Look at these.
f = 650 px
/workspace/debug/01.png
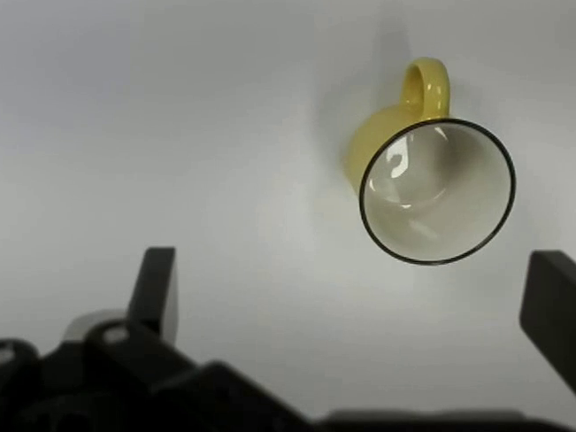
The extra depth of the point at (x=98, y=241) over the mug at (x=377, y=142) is 80mm.
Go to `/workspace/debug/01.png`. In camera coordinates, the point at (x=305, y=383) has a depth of 540mm.
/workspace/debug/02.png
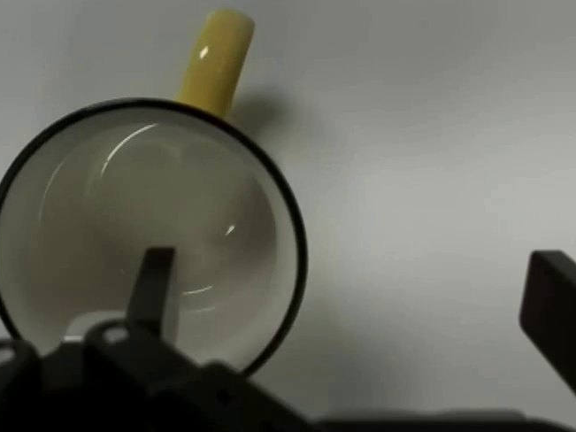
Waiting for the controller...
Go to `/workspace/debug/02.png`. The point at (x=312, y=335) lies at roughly 277mm from the camera.
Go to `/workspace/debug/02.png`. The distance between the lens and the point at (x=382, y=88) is 254mm.
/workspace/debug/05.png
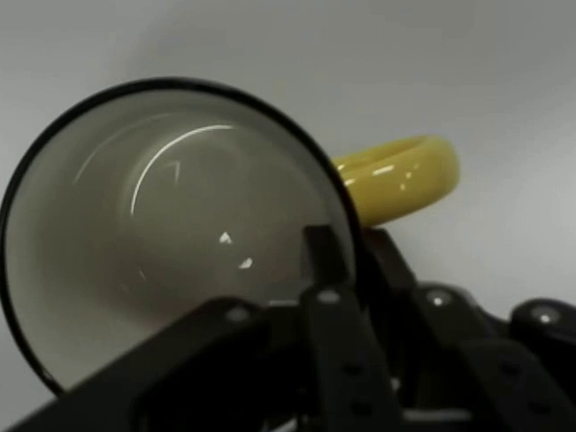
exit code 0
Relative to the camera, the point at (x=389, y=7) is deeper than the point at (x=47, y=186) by 44mm.
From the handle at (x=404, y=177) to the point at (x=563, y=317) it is 66mm.
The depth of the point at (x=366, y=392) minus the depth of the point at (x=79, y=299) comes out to -98mm.
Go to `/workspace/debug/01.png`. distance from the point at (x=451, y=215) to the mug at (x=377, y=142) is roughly 89mm
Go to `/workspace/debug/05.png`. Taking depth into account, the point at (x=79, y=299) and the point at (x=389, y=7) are 141mm apart.
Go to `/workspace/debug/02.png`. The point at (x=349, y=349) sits 279mm from the camera.
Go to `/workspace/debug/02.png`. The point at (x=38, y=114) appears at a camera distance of 252mm.
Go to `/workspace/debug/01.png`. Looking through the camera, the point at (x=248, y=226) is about 487mm away.
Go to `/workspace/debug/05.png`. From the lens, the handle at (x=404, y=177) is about 181mm away.
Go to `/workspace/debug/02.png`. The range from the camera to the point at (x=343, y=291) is 273mm.
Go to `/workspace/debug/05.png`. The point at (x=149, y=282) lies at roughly 209mm from the camera.
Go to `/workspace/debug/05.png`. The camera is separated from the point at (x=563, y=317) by 124mm.
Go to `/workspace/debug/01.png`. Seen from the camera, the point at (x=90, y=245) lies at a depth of 484mm.
